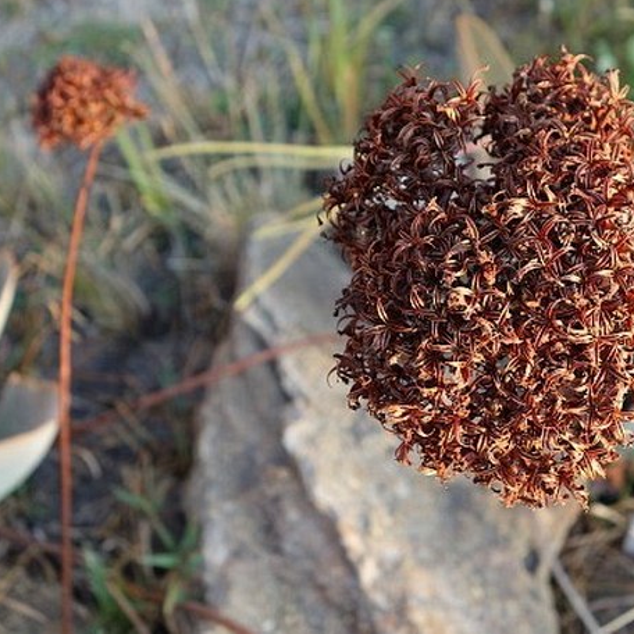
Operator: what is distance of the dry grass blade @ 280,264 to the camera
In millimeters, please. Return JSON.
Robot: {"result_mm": 816}
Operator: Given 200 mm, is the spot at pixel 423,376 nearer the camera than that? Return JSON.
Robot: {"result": false}
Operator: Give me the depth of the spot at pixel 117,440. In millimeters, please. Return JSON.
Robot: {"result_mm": 853}
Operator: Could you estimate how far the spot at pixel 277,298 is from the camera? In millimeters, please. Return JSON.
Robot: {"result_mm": 812}
